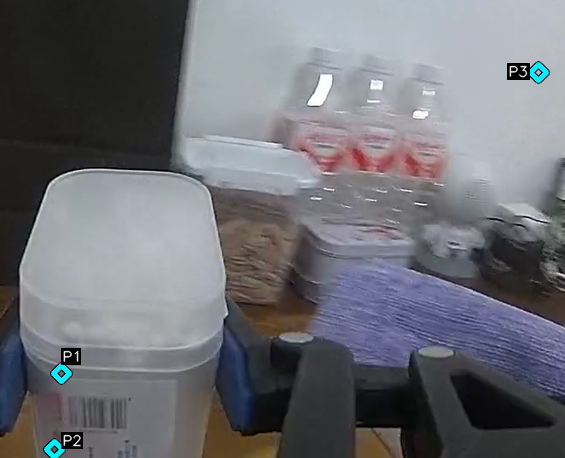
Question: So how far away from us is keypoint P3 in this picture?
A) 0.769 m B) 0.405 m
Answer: A)

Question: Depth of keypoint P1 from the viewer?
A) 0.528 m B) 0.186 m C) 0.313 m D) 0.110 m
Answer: D)

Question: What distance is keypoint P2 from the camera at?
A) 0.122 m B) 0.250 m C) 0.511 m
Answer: A)

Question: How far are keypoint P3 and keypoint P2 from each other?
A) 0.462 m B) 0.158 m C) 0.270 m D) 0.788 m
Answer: D)

